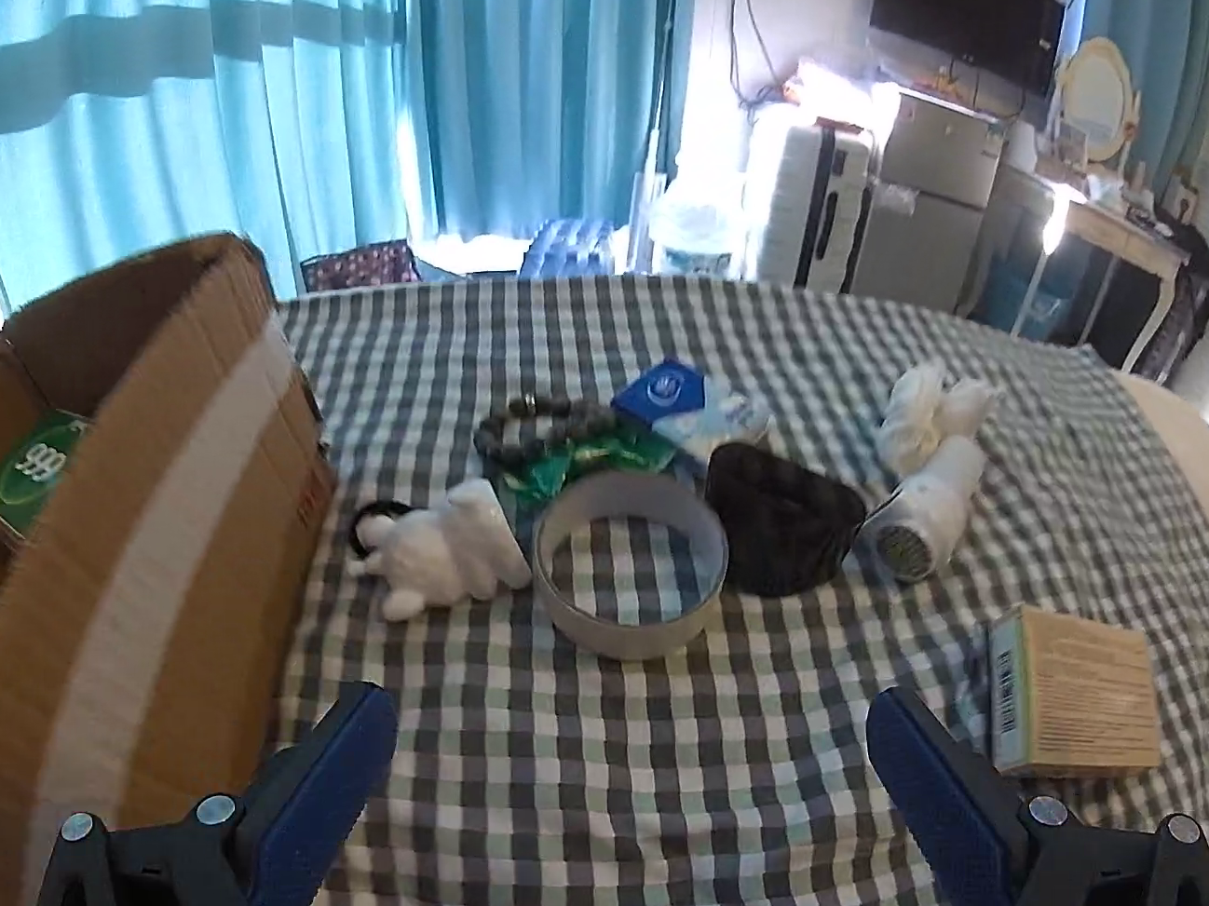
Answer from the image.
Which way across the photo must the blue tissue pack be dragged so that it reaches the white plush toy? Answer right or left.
left
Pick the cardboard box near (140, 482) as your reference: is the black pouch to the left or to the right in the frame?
right
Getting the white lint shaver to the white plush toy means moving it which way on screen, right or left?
left
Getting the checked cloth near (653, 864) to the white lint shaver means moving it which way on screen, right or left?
right
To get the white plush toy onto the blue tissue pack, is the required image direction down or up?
up
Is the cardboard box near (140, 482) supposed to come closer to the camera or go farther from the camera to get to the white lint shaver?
farther
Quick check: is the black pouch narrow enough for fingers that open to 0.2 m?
yep
